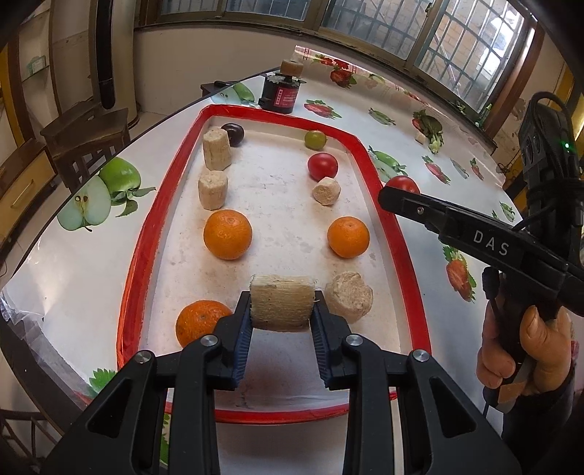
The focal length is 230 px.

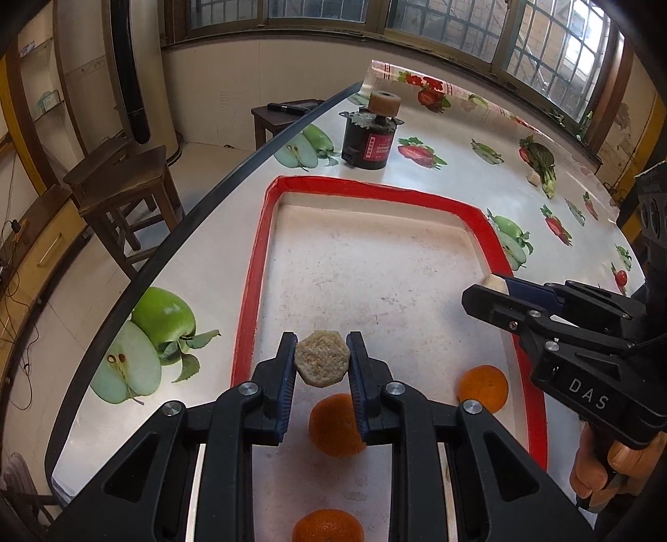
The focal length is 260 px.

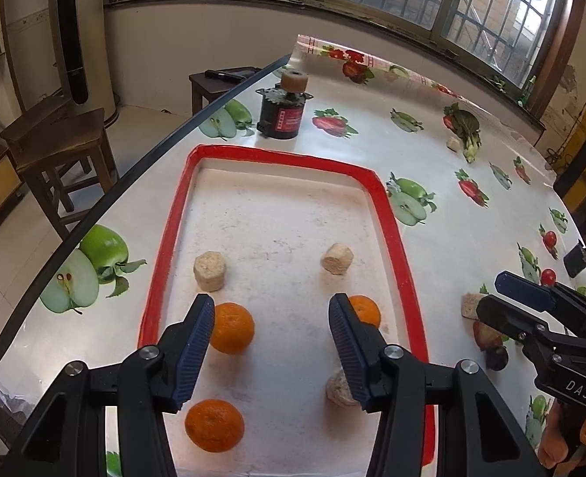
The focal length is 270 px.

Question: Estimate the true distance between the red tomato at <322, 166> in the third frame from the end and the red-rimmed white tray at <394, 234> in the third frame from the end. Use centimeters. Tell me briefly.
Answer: Somewhere around 9.9 cm.

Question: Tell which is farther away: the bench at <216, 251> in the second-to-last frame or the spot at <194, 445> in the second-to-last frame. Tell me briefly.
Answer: The bench at <216, 251> in the second-to-last frame is deeper.

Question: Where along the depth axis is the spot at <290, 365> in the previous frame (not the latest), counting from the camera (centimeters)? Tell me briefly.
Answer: It's roughly 9.9 cm from the lens.

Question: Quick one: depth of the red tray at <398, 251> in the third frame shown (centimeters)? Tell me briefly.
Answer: 24.2 cm.

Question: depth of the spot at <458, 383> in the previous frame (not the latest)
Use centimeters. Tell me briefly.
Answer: Maybe 15.0 cm.

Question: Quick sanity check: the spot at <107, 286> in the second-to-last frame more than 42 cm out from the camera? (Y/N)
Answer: Y

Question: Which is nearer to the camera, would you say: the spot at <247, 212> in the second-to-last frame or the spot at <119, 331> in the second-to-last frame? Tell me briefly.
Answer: The spot at <119, 331> in the second-to-last frame is closer.

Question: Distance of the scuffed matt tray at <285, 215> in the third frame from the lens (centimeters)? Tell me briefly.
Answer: Its depth is about 26.5 cm.

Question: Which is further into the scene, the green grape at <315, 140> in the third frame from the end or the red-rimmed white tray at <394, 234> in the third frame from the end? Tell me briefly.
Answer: The farther one is the green grape.

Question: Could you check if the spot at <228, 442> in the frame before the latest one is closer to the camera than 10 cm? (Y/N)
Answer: Y

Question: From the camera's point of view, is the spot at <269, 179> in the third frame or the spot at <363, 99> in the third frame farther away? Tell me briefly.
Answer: That's the spot at <363, 99> in the third frame.

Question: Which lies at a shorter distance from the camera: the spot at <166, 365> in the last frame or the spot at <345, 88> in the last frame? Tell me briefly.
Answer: The spot at <166, 365> in the last frame, it seems.

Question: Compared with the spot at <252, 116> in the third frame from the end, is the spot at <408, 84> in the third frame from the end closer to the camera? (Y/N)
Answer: N

